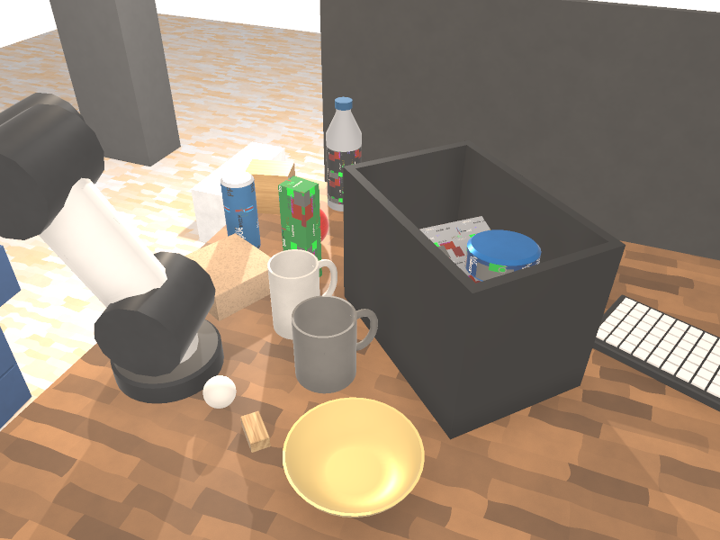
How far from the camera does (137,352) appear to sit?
718mm

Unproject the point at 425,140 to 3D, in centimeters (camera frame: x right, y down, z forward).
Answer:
(14.6, -29.0, 135.9)

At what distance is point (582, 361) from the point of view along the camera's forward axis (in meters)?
0.76

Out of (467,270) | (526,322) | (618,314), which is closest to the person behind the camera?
(526,322)

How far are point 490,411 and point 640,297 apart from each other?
0.37m

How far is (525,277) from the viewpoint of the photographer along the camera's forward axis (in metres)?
0.61

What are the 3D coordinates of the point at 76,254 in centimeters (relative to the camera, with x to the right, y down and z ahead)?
(-31.1, -1.7, 66.7)

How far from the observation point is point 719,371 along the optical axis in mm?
788

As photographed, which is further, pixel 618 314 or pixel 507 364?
pixel 618 314

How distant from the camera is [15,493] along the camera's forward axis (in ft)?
2.14

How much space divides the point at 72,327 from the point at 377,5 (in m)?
1.70

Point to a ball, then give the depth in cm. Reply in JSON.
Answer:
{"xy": [219, 391], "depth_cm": 72.7}

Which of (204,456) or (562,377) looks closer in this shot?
(204,456)

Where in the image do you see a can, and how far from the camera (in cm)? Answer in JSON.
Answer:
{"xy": [499, 254], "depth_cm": 68.5}

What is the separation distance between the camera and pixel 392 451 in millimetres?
691

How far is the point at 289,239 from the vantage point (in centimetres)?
91.9

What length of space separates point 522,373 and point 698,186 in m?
0.74

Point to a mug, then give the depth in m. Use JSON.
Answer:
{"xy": [294, 287], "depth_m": 0.798}

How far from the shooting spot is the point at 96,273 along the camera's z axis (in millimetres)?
679

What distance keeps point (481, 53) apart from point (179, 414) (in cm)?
89.6
